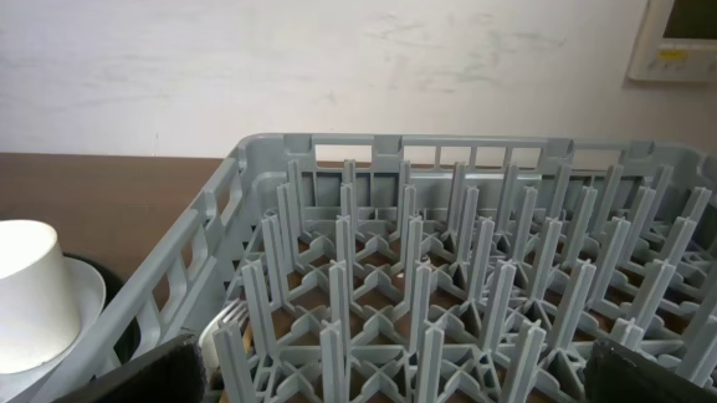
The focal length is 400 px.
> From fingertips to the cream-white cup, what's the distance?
About 27.1 centimeters.
